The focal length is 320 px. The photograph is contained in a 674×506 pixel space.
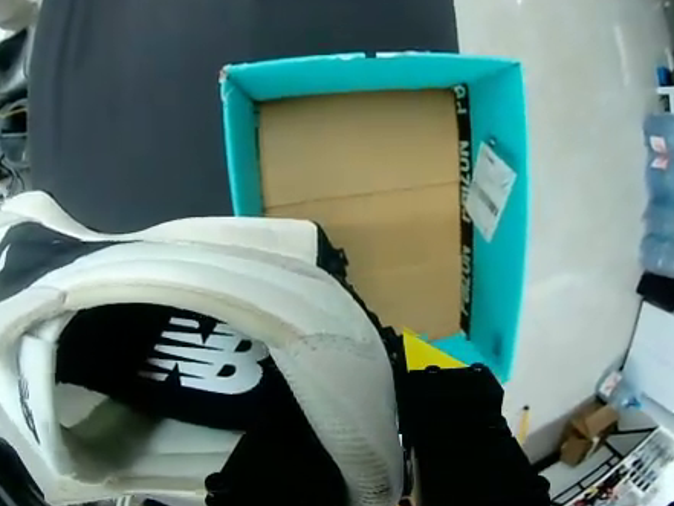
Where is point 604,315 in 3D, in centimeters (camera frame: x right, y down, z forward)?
(184.4, 50.8, 167.7)

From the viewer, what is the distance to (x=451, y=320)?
49.7cm

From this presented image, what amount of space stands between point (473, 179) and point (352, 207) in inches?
6.47

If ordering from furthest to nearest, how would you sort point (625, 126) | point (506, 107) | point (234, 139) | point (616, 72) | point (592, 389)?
1. point (592, 389)
2. point (625, 126)
3. point (616, 72)
4. point (506, 107)
5. point (234, 139)

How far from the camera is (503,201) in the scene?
1.083 feet

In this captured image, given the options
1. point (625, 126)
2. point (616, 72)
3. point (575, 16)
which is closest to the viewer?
point (575, 16)

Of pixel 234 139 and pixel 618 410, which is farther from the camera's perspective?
pixel 618 410

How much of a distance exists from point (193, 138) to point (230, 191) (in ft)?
0.286

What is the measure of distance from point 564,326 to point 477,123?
186.9cm

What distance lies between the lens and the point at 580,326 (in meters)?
1.649

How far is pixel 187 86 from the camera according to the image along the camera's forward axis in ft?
1.152

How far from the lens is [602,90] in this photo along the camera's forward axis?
119.2 centimetres

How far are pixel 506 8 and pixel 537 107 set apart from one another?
51.4cm

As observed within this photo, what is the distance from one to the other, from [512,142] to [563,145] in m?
1.407

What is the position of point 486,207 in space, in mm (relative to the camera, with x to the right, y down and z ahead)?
(185, -55, 369)

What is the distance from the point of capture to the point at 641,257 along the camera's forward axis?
1.587 metres

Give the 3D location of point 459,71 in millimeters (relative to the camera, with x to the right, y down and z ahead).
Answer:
(125, -192, 285)

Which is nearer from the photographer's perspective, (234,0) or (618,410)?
(234,0)

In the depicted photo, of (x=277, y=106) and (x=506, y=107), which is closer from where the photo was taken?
(x=506, y=107)

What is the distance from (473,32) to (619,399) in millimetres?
2797

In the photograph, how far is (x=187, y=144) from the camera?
37.5 centimetres

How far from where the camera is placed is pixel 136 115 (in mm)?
351

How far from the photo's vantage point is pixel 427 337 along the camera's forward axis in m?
0.499
